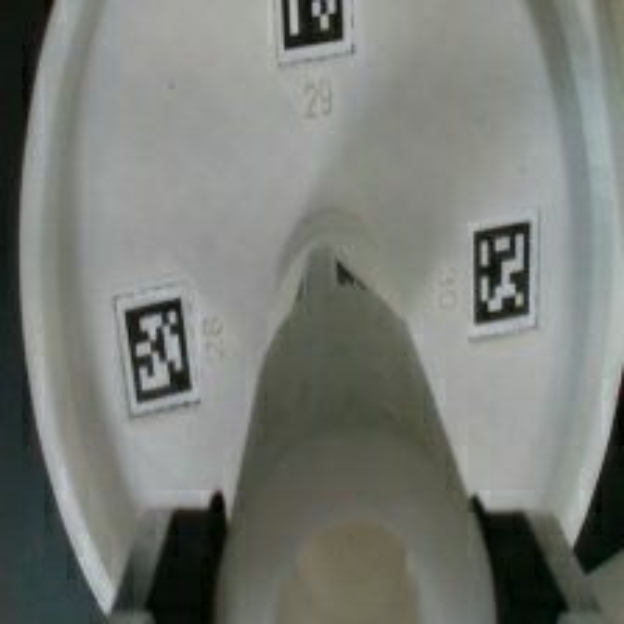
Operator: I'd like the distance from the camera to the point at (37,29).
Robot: 0.144 m
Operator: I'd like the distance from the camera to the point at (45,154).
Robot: 0.136 m
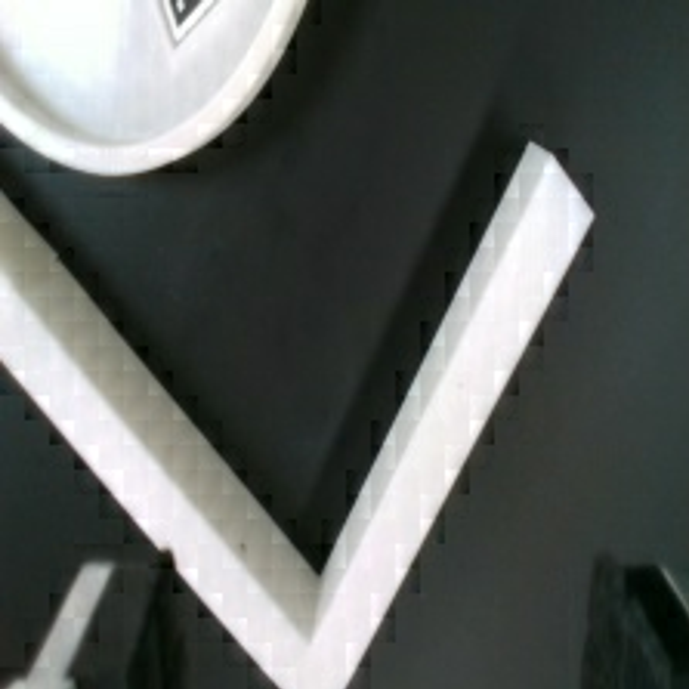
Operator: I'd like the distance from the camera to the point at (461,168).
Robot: 0.204 m
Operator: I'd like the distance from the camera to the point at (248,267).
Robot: 0.219 m
